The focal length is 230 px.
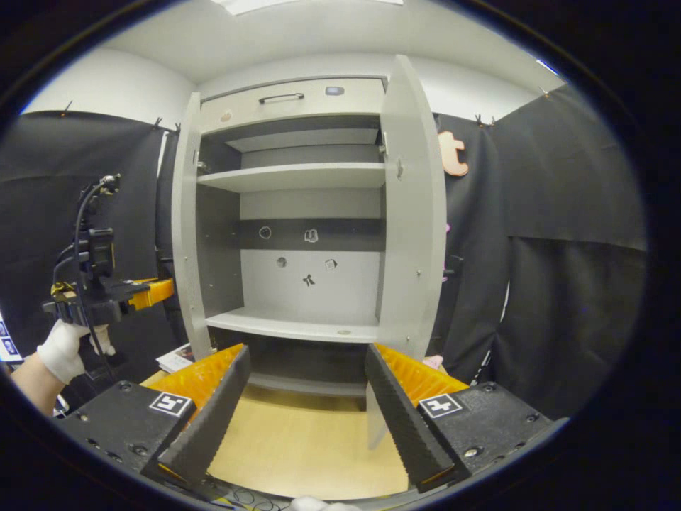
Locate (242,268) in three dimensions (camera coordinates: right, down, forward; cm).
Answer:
(-41.6, 6.3, 89.8)

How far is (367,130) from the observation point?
1.914 feet

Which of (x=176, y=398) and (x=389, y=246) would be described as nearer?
(x=176, y=398)

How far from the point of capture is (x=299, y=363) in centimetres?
75.8

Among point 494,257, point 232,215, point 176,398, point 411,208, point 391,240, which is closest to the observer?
point 176,398

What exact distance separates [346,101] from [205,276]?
704mm

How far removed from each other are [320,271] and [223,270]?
376 mm

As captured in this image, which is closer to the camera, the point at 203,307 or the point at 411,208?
the point at 411,208

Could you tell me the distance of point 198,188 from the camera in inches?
21.18

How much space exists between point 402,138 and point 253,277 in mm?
820

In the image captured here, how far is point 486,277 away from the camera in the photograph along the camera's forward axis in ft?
3.783

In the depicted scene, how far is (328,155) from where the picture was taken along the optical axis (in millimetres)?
754

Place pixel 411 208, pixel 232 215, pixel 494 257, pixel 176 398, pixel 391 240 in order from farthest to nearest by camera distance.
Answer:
pixel 494 257 → pixel 232 215 → pixel 391 240 → pixel 411 208 → pixel 176 398

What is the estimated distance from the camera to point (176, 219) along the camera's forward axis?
0.433m

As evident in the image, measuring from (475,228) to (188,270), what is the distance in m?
1.351

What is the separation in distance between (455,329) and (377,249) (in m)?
0.858

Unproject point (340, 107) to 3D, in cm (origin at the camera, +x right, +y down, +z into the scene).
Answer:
(1.6, -42.8, 46.6)

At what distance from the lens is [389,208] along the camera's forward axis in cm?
50.5

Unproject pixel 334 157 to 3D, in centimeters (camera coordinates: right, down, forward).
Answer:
(-1.1, -40.3, 75.4)

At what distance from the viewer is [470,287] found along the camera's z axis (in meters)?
1.171

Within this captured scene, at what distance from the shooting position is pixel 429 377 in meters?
0.097

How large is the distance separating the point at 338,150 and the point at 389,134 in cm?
38.7
